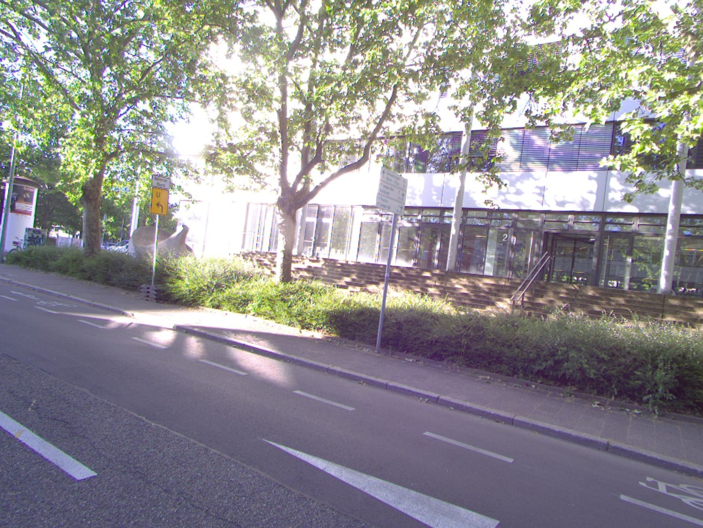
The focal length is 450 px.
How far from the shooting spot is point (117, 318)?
10599mm

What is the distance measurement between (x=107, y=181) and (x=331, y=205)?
38.2 feet

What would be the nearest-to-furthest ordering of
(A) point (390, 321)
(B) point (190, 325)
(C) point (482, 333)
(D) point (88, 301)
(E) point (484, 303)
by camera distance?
(C) point (482, 333) → (A) point (390, 321) → (B) point (190, 325) → (D) point (88, 301) → (E) point (484, 303)

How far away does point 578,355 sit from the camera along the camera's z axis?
7.07 m

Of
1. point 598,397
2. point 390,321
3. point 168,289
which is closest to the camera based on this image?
point 598,397

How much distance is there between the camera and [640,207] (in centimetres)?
1769

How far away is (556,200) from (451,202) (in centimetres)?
499

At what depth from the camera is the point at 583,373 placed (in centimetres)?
714

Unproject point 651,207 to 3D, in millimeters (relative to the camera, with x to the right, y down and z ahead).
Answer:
(12069, -2177, 17549)

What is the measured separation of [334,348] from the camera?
921 centimetres

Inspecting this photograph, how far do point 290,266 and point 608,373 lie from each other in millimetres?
7839

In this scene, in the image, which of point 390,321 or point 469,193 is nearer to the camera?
point 390,321

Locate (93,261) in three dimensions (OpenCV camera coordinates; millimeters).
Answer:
(-9608, -66, 17608)

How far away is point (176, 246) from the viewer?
16.5m

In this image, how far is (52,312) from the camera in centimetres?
1018

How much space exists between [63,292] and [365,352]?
9756 mm

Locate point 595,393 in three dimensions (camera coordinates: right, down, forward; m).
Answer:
(3.93, 2.00, 6.99)

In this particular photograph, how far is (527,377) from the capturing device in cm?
771

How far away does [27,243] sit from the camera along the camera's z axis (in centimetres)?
2149

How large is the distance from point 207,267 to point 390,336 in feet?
22.4

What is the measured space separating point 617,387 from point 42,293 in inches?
588

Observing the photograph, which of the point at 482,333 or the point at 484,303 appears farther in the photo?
the point at 484,303

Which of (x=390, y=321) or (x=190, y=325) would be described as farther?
(x=190, y=325)
